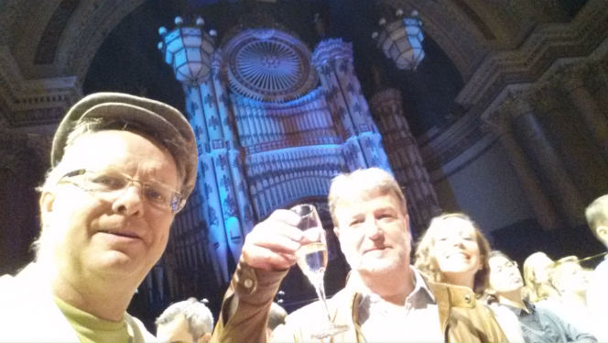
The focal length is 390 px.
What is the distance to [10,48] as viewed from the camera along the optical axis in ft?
18.8

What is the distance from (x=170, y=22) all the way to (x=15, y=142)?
5403 mm

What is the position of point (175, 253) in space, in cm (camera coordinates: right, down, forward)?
(-273, 174, 824)

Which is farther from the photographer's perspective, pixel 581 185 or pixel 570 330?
pixel 581 185

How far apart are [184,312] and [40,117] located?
488 centimetres

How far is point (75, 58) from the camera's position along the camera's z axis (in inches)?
265

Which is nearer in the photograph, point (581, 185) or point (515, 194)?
point (581, 185)

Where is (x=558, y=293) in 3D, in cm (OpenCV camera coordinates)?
(191, 91, 293)

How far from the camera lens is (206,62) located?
6633mm

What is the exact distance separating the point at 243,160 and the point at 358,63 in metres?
5.32

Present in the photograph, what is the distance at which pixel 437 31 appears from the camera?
8.92 metres

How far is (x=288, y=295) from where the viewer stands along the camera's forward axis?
294 inches

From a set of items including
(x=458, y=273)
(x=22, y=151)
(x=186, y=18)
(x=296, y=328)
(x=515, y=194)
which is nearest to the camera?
(x=296, y=328)

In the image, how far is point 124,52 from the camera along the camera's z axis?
9.38m

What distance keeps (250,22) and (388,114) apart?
4597 millimetres

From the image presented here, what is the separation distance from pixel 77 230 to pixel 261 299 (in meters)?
0.49

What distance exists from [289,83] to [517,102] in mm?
5555

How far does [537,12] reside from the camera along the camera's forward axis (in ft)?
25.1

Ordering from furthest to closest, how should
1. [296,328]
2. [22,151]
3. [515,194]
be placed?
[515,194] → [22,151] → [296,328]

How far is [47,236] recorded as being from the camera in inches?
39.8

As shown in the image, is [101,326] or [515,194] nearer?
[101,326]

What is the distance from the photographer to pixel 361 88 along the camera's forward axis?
11.2 m

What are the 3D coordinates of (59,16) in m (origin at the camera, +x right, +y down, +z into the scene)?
(-4.05, -2.56, 6.46)
